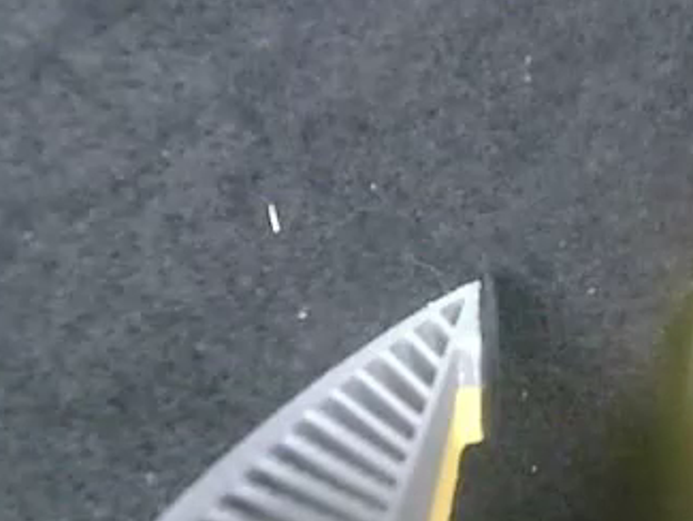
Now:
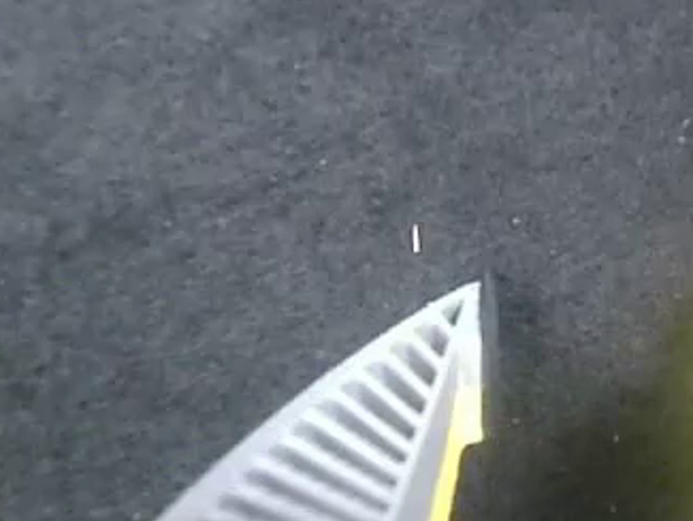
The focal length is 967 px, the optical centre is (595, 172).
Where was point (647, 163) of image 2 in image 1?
[501, 111]
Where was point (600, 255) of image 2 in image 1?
[471, 214]
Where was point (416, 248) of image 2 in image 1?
[279, 234]
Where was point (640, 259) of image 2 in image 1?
[514, 212]
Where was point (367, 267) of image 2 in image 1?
[233, 260]
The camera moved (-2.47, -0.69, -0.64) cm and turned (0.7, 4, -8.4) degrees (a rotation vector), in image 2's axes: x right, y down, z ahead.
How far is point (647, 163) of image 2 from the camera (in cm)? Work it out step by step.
Match in image 1: (501, 111)
Lens distortion: small
With the camera's turn undone = (501, 111) rotated by (-0.7, -4, 8.4) degrees = (442, 104)
Shift in x = 442 - 647 = -205 px
Pixels from centre = 442 - 595 = -153 px
Depth = (focal length × move right - pixels from centre × move ahead) / shift = (967 × (-2.47) - (-153) × (-0.64)) / (-205) = (-2388.49 - 97.92) / (-205) = -2486.41 / (-205) = 12.1 cm
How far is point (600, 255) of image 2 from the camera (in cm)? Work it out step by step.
Match in image 1: (471, 214)
Lens distortion: small
With the camera's turn undone = (471, 214) rotated by (-0.7, -4, 8.4) degrees = (396, 203)
Shift in x = 396 - 600 = -204 px
Pixels from centre = 396 - 595 = -199 px
Depth = (focal length × move right - pixels from centre × move ahead) / shift = (967 × (-2.47) - (-199) × (-0.64)) / (-204) = (-2388.49 - 127.36) / (-204) = -2515.85 / (-204) = 12.3 cm
